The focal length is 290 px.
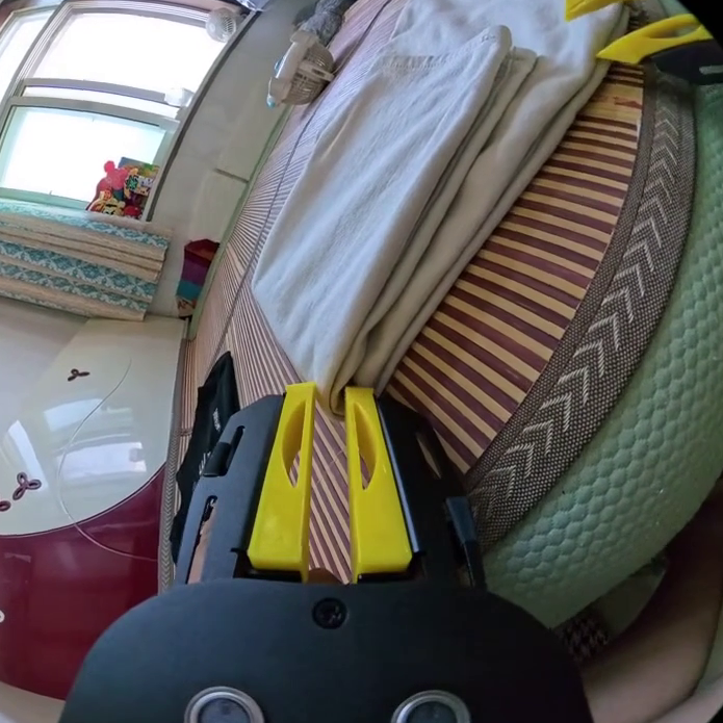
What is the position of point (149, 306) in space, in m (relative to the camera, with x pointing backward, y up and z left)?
(-2.028, 0.506, 1.771)

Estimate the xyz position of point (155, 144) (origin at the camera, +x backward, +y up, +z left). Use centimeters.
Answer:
(-165.3, 188.3, 162.4)

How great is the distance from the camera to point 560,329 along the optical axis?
0.16m

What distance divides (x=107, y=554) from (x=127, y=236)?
2.12 meters

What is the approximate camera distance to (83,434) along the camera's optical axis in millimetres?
853

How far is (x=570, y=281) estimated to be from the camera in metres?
0.16

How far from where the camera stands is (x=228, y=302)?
1.07 meters

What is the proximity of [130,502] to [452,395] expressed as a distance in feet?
3.66

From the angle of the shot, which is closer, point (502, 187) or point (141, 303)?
point (502, 187)

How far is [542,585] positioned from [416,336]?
0.20 m

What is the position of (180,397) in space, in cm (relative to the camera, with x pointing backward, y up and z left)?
(-135.4, -18.3, 96.4)

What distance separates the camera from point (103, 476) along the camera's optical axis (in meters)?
0.75

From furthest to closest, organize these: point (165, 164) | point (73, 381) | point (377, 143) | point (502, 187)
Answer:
point (165, 164), point (73, 381), point (377, 143), point (502, 187)

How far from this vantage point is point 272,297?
1.196ft

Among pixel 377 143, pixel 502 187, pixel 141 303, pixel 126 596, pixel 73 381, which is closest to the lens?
pixel 502 187

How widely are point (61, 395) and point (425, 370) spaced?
170.2cm

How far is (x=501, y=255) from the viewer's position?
20.0 centimetres

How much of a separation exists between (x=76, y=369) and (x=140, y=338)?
0.59m

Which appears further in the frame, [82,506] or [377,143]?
[82,506]

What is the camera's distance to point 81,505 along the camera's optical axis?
61.3 centimetres

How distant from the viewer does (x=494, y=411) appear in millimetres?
181

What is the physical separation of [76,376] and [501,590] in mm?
1930

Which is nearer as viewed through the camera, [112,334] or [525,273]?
[525,273]
